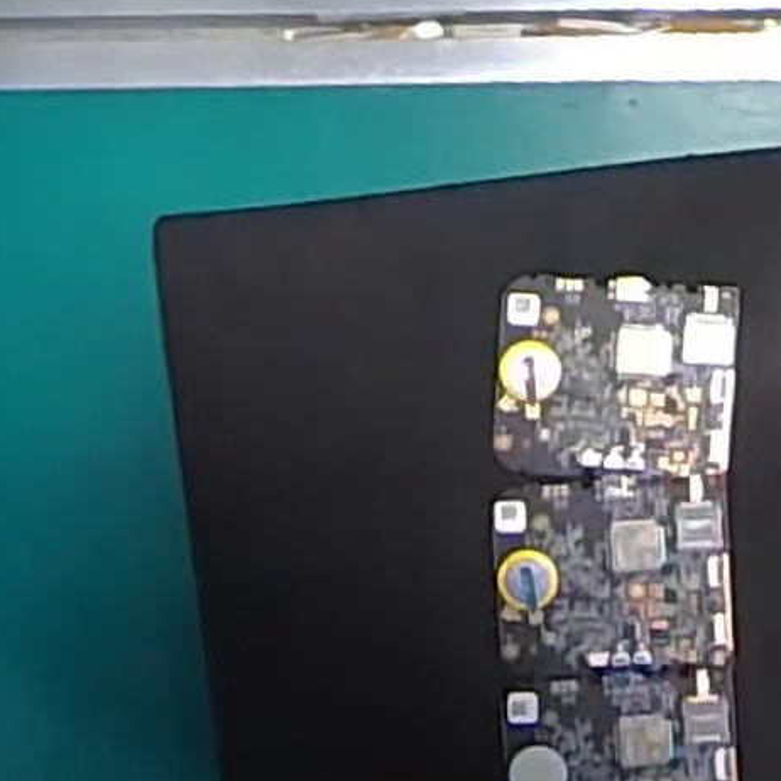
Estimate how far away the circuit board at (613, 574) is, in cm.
42.5
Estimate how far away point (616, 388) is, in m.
0.418
